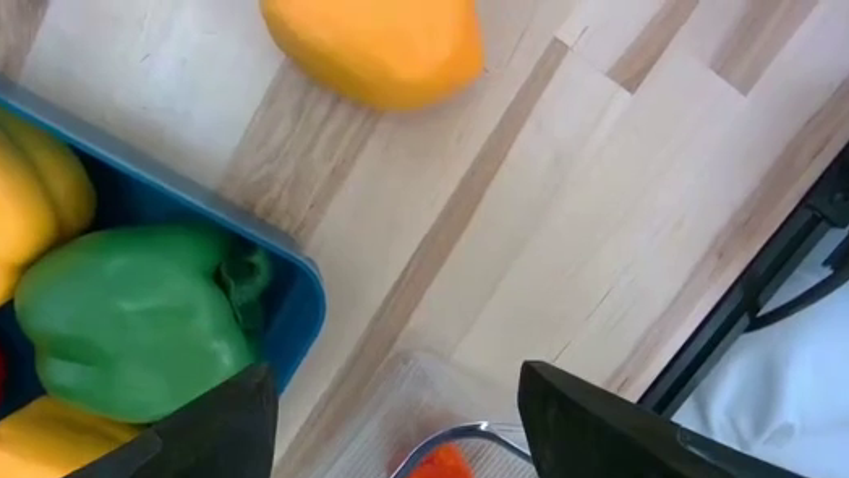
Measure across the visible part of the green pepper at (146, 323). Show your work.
True span ≈ 7.9 cm
Edge pixels: (25, 332), (259, 316)
Apparent span = sqrt((259 - 25)^2 + (332 - 316)^2) = 235 px
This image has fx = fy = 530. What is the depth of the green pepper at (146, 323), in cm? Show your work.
Depth = focal length * true span / apparent span = 530 * 7.9 / 235 = 17.8 cm
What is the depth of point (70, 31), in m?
0.207
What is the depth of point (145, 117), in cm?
21.8
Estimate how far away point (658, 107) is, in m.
0.229
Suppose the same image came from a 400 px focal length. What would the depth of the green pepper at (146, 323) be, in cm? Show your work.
Depth = focal length * true span / apparent span = 400 * 7.9 / 235 = 13.4 cm
